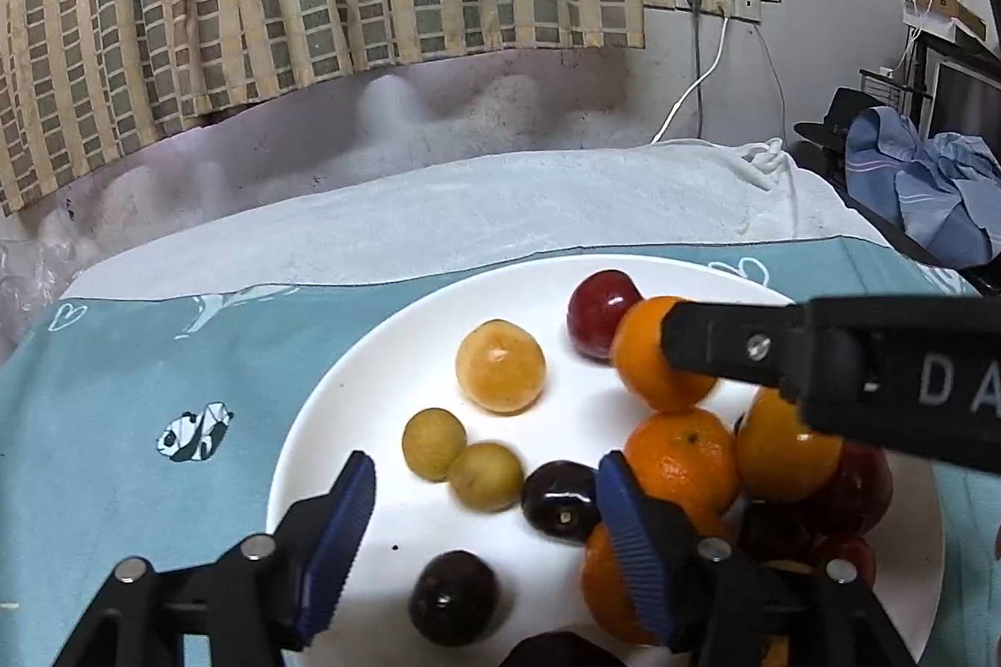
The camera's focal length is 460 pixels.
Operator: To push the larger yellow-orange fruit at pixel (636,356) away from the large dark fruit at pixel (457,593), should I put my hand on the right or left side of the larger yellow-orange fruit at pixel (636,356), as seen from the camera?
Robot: left
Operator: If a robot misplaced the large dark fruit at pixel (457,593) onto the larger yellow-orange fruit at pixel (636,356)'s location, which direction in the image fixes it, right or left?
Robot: left
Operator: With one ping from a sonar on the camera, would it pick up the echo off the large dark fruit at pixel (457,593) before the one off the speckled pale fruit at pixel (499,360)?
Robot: yes
